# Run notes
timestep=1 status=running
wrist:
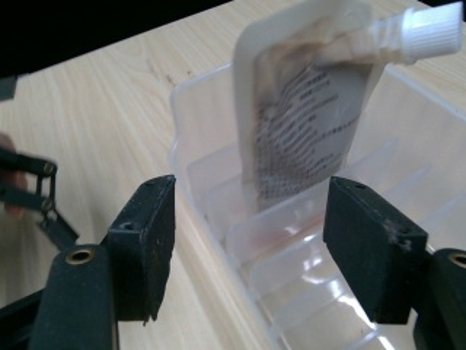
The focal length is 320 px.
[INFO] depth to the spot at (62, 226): 18.7 cm
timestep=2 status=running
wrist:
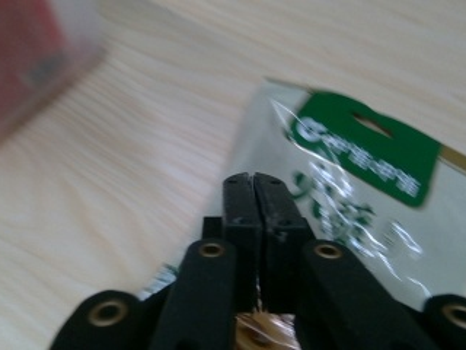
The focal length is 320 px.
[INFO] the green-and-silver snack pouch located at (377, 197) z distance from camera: 14.0 cm
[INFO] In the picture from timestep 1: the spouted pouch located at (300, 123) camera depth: 15.5 cm
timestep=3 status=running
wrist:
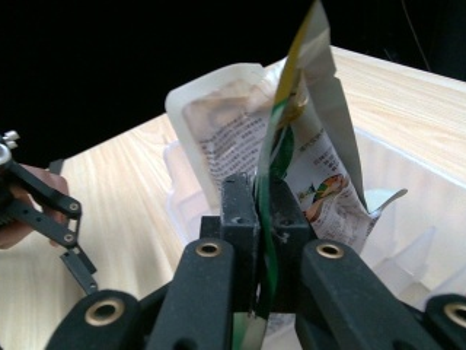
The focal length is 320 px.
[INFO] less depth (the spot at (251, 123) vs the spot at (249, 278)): the spot at (249, 278)
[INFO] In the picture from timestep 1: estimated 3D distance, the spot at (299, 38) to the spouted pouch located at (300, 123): 4.6 cm
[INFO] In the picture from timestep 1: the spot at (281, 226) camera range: 20.5 cm
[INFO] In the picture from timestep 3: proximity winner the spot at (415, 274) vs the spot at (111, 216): the spot at (415, 274)
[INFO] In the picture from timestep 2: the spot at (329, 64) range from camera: 20.5 cm
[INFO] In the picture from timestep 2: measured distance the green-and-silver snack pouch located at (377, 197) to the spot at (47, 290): 15.0 cm
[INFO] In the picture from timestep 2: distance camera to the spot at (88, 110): 18.3 cm
